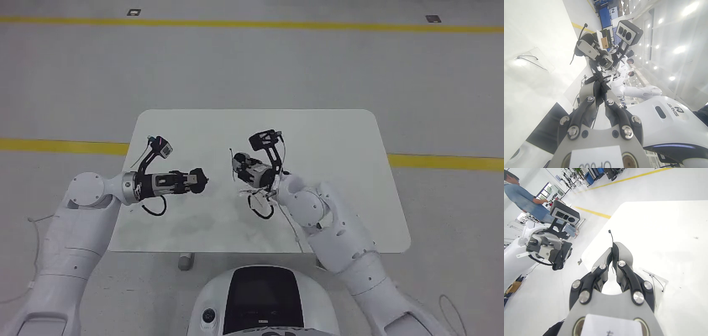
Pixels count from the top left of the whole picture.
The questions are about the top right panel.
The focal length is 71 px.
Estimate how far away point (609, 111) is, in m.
0.09
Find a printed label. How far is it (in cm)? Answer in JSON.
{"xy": [595, 156], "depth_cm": 4.7}
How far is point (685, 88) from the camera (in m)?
3.40
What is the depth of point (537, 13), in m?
0.32
